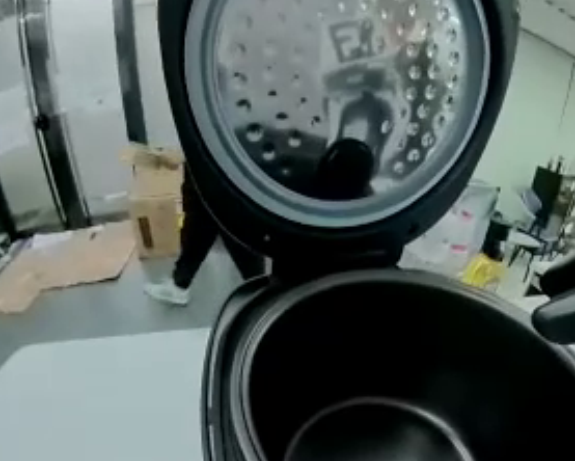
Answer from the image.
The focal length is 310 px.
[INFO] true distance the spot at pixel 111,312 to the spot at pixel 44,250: 143.1 cm
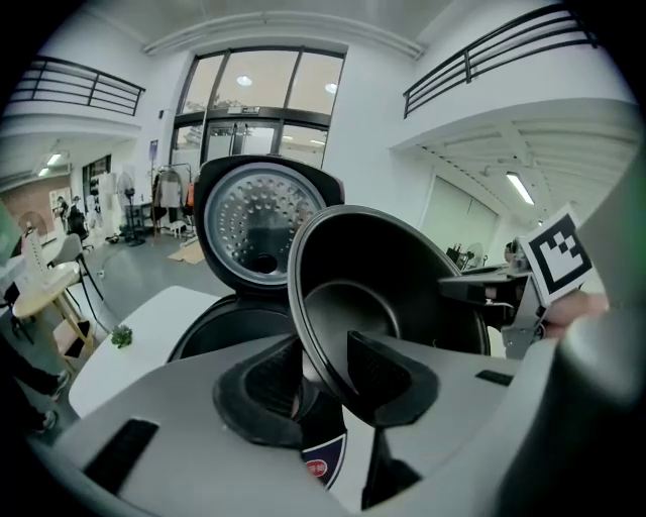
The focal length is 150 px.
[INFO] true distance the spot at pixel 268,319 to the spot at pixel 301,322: 23.7 cm
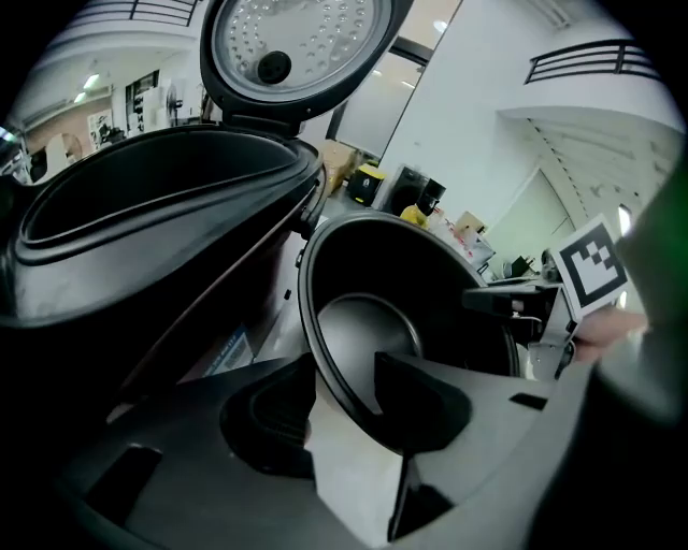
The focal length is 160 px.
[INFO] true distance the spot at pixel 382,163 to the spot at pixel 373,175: 37.5 cm
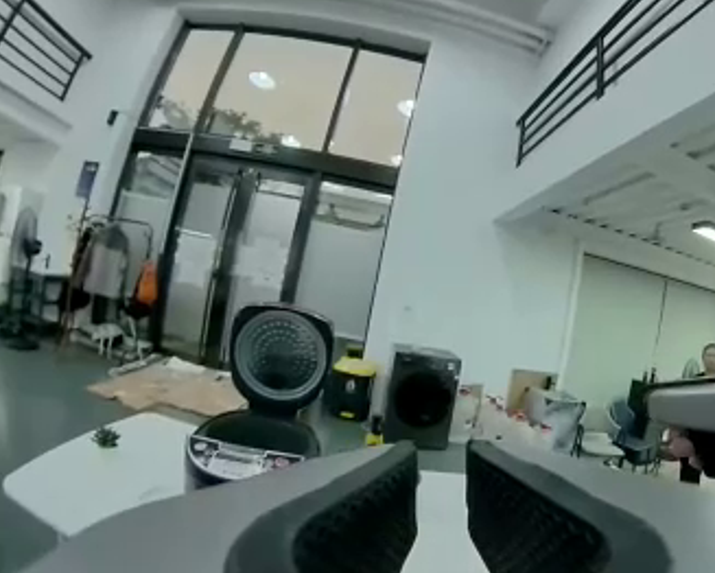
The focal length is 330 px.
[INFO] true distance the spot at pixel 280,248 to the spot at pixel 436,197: 182.8 cm
